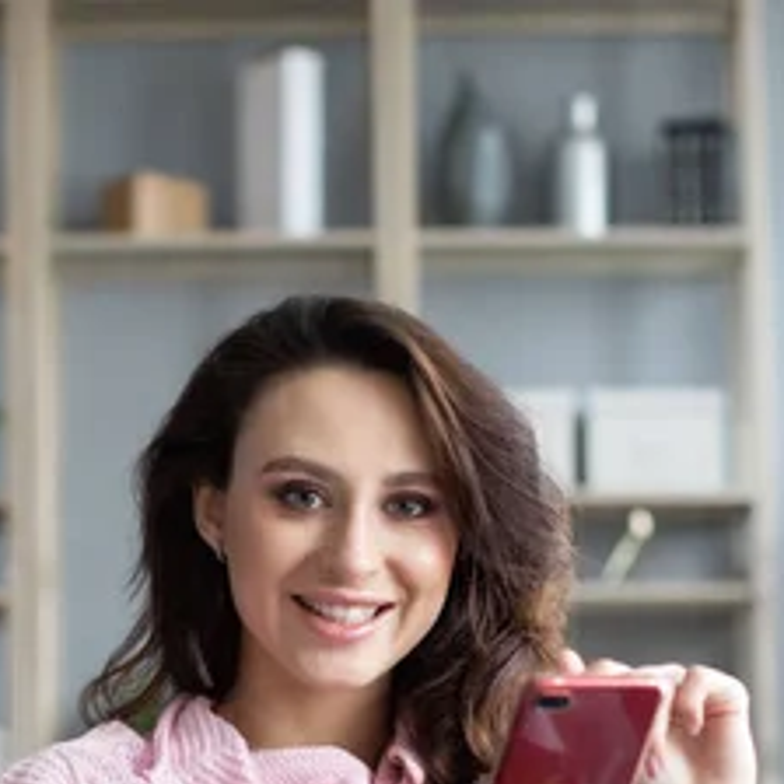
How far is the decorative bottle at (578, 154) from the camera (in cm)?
432.4
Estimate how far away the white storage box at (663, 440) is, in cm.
425.8
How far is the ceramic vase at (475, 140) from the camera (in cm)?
436.3
